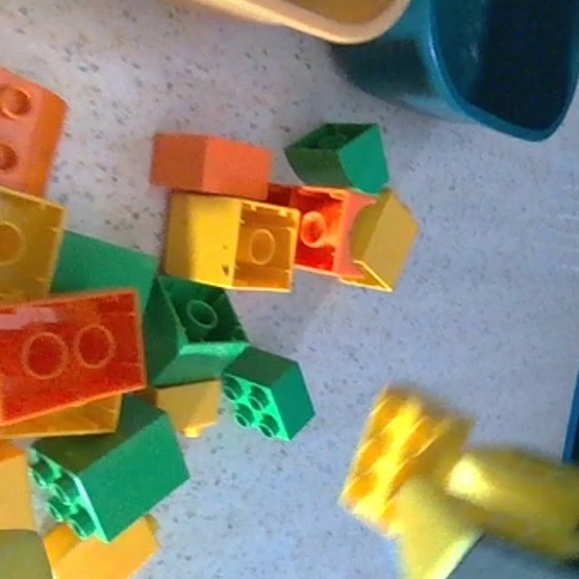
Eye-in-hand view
Could you tell me the width of the yellow lego at x=222, y=241? Reply in plain English.

Width-wise, the yellow lego at x=222, y=241 comes in at 31 mm.

I'm curious how long the yellow lego at x=222, y=241 is. Reply in plain English.

The physical length of the yellow lego at x=222, y=241 comes to roughly 48 mm.

So how far away from us is the yellow lego at x=222, y=241 in this picture? Reply in plain English.

The distance between the lens and the yellow lego at x=222, y=241 is 235 mm.

What's the camera depth reading for the yellow brick at x=188, y=403? Reply in plain English.

The distance from the camera to the yellow brick at x=188, y=403 comes out to 265 mm.

Depth to the green lego at x=265, y=383, please. Reply in plain English.

The z-distance from the camera to the green lego at x=265, y=383 is 279 mm.

